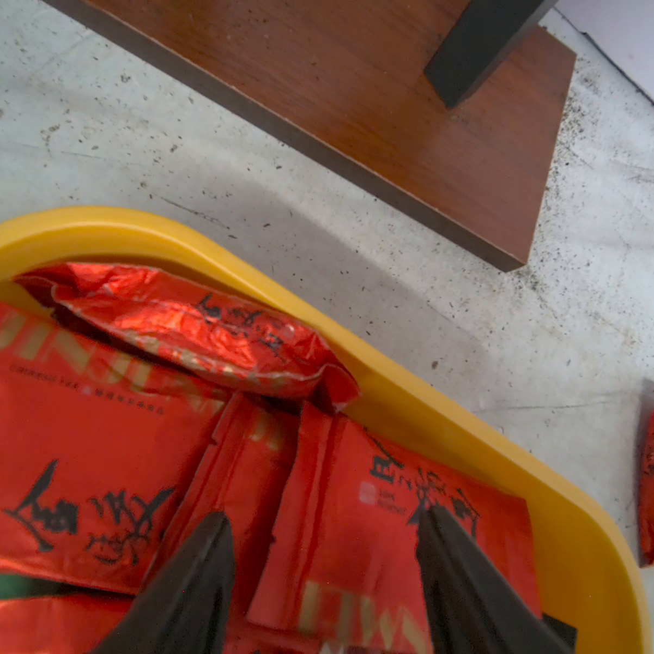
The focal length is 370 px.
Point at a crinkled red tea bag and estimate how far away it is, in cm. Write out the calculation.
Position in the image: (241, 344)
Edge pixels: (32, 271), (356, 385)
Apparent size = sqrt((356 - 32)^2 + (385 - 271)^2) = 343 px
Actual size ≈ 9.4 cm
Depth = focal length * actual size / apparent size = 370 * 9.4 / 343 = 10.1 cm
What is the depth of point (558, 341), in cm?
22.0
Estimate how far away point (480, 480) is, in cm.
14.2
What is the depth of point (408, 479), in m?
0.121
